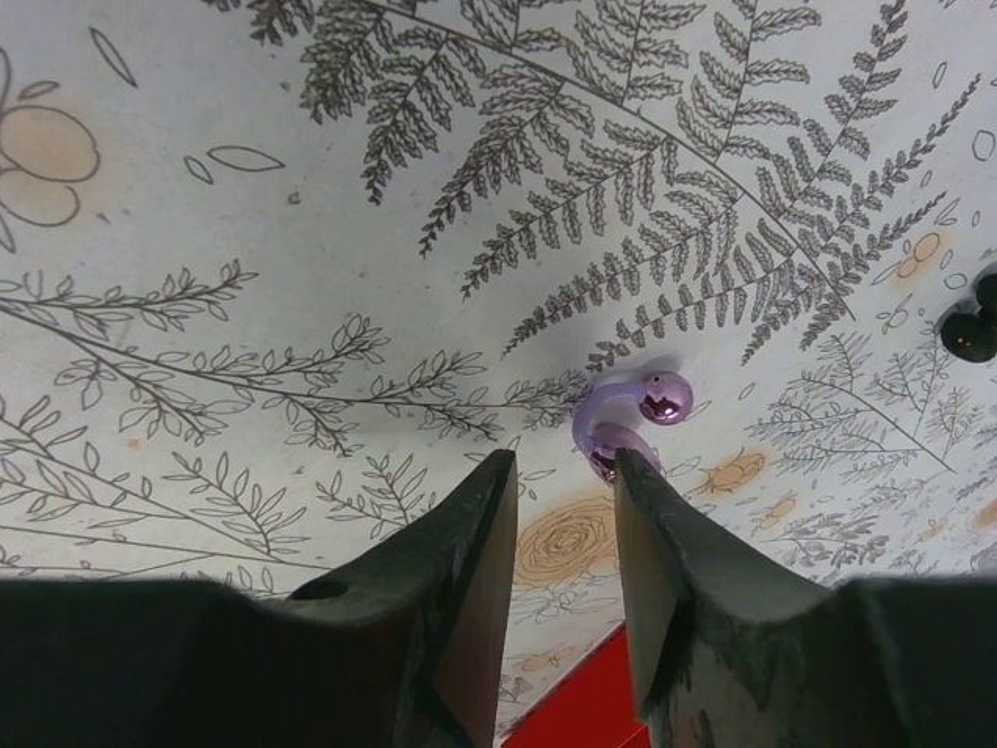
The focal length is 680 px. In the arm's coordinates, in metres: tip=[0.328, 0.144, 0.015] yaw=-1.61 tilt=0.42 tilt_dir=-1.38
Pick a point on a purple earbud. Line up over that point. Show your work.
Purple earbud: at (661, 395)
Where the gripper would land: (544, 424)
Gap right in the image ≈ 0.029 m
Gap up in the image ≈ 0.001 m
Image right, in the arm's axes = (cos(yaw), sin(yaw)) = (cos(-1.61), sin(-1.61)) = (-0.039, -0.999)
Image up, in the arm's axes = (-sin(yaw), cos(yaw)) = (0.999, -0.039)
Move = gap right × image right + gap up × image up = 0.029 × (-0.039, -0.999) + 0.001 × (0.999, -0.039) = (0.000, -0.029) m
New position = tip + move = (0.328, 0.144) + (0.000, -0.029) = (0.328, 0.115) m
Distance to move = √(0.000² + (-0.029)²) = 0.029 m
Lined up to begin with (within 0.02 m)? 0.029 ≥ 0.02, so no
